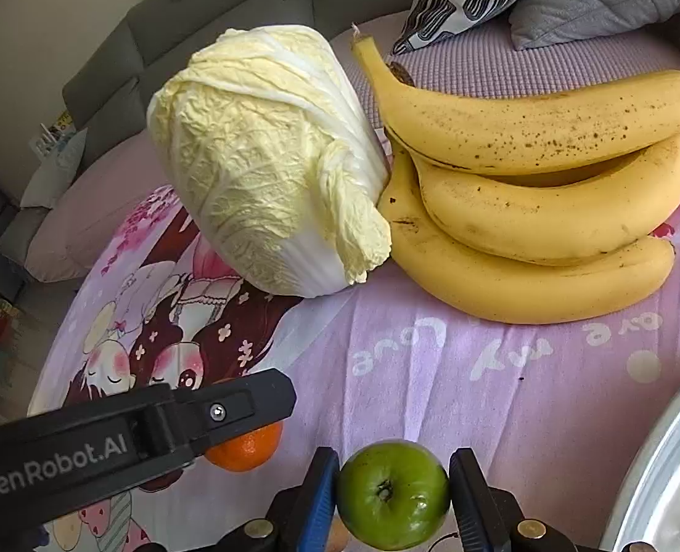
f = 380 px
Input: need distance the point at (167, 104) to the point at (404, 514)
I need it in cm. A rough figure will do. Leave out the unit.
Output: 17
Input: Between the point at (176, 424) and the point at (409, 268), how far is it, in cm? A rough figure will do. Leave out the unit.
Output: 15
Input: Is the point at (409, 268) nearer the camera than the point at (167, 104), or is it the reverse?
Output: point at (167, 104)
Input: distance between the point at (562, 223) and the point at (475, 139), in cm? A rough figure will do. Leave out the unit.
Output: 5
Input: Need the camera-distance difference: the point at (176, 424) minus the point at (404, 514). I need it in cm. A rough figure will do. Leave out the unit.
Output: -2
